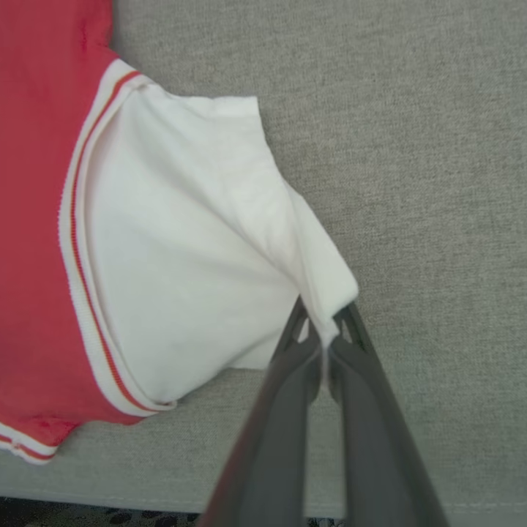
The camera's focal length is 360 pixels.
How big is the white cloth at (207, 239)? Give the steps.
Real span ≈ 12.2 cm
Edge pixels: (149, 84), (255, 367)
Apparent span = √((255 - 149)² + (367 - 84)²) = 302 px
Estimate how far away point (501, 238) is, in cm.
14.0
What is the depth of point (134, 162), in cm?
14.0
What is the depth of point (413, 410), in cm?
14.1
